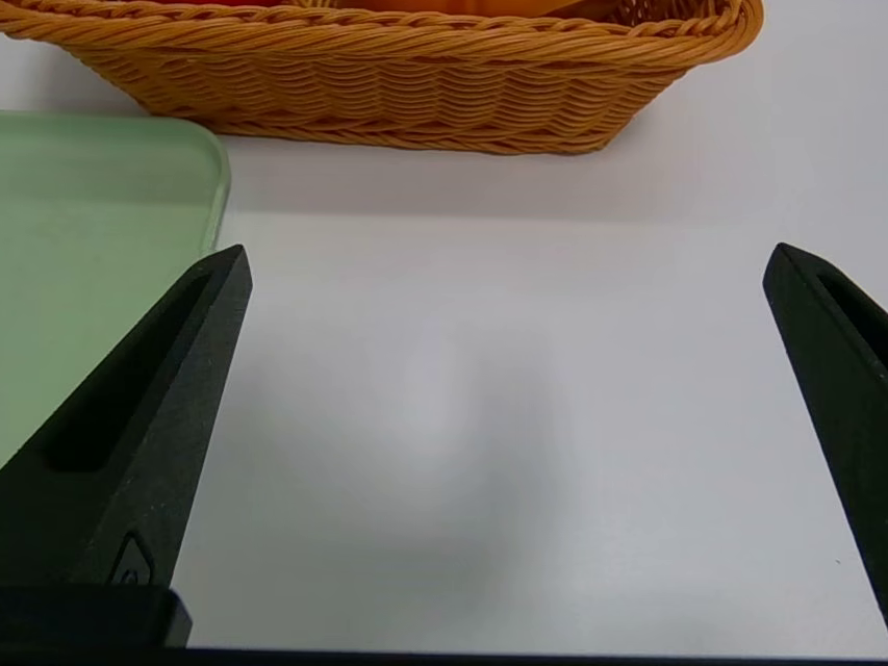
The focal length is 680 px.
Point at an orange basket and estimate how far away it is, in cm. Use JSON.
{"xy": [400, 84], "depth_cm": 27.7}
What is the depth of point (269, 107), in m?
0.303
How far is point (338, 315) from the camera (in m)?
0.275
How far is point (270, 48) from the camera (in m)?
0.238
